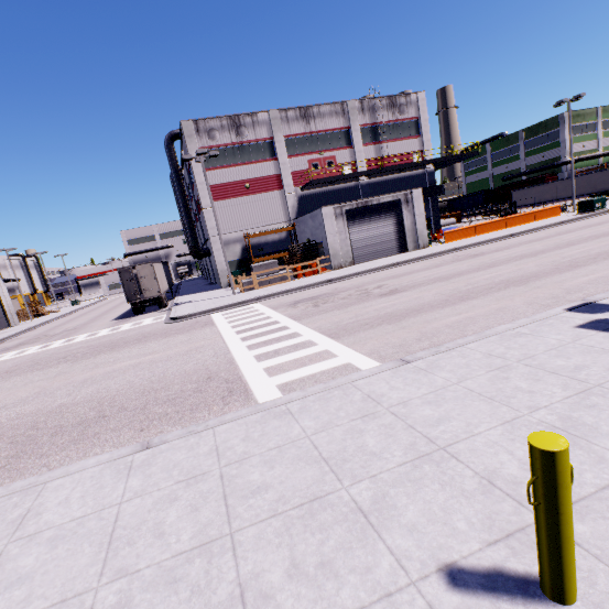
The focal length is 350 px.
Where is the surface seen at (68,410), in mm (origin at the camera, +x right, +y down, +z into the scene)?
(-6281, 2811, 8934)

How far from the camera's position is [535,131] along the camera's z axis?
2824 inches

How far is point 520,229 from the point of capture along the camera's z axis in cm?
2944

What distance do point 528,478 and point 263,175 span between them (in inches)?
1323

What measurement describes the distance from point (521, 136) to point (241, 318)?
8115 cm

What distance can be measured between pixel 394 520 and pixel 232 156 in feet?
112

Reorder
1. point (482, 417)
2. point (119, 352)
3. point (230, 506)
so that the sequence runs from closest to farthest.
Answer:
point (230, 506)
point (482, 417)
point (119, 352)

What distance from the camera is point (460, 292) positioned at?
1330 cm

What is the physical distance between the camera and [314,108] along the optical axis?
1358 inches

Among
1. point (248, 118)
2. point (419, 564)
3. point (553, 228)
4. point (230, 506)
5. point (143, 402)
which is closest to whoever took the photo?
point (419, 564)

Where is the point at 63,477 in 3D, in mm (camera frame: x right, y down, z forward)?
(-3759, 2689, 5183)

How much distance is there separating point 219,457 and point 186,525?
1.24m

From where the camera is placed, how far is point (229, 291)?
1153 inches

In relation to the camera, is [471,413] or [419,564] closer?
[419,564]

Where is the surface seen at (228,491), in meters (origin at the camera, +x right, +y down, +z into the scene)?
(-0.94, 2.29, 4.18)

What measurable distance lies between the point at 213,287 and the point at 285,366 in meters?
29.2

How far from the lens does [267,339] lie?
476 inches

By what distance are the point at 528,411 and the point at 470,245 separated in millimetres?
24295

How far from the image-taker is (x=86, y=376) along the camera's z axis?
39.7 ft

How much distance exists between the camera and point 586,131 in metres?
68.8

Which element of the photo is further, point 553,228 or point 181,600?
point 553,228

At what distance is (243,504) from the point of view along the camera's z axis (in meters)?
3.91

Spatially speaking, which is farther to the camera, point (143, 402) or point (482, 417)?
point (143, 402)
